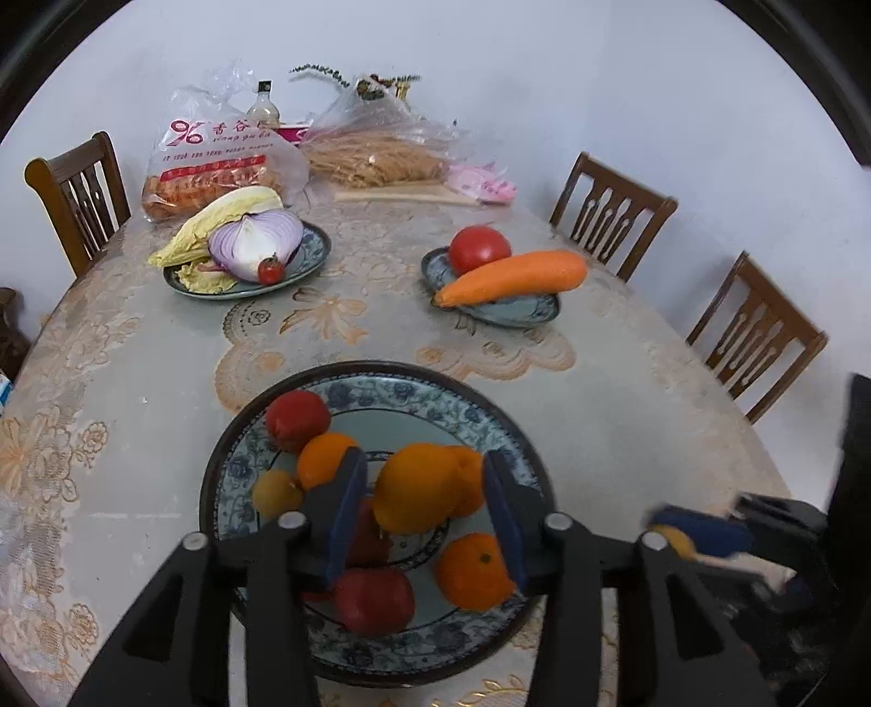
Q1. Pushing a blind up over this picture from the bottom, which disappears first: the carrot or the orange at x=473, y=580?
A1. the orange

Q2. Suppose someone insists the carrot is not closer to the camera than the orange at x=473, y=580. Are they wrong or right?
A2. right

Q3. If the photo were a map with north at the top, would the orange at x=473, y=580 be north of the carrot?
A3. no

